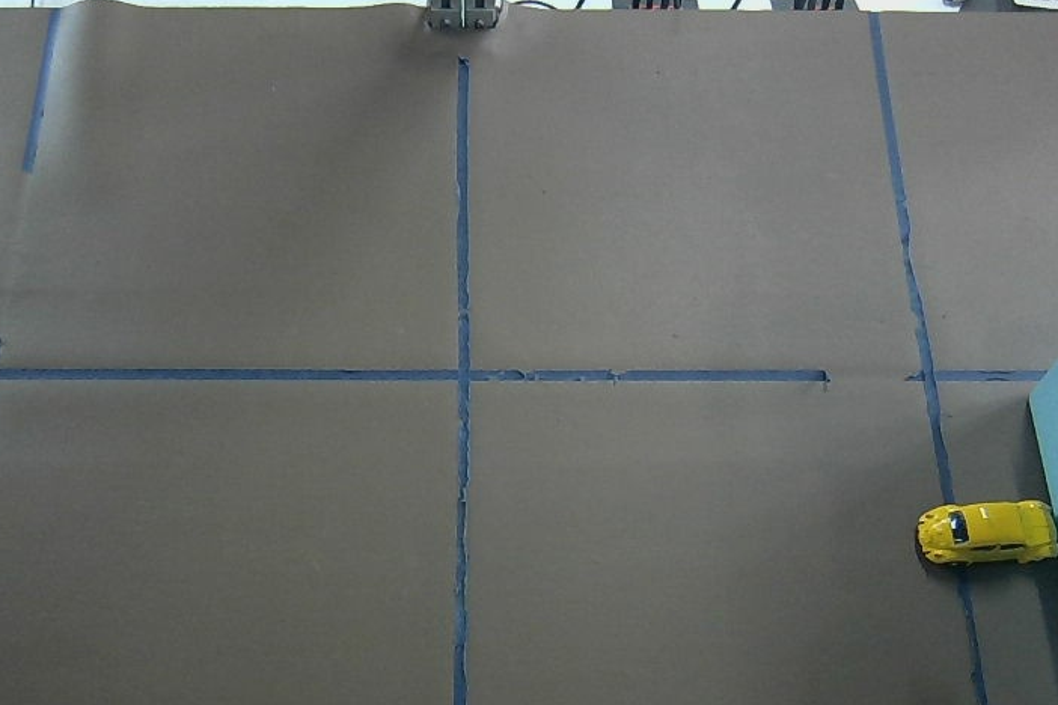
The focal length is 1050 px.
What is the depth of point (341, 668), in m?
0.810
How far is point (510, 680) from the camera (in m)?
0.804
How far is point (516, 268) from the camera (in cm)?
93.7
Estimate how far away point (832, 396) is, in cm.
89.4
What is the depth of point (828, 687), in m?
0.804
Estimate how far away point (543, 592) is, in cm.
83.0
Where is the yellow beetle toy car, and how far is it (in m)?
(965, 532), 0.811 m
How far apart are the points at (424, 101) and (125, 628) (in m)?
0.555
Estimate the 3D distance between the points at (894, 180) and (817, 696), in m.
0.494
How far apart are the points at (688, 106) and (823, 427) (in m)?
0.345
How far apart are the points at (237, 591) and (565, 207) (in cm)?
45.4
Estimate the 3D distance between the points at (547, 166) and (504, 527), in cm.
36.0
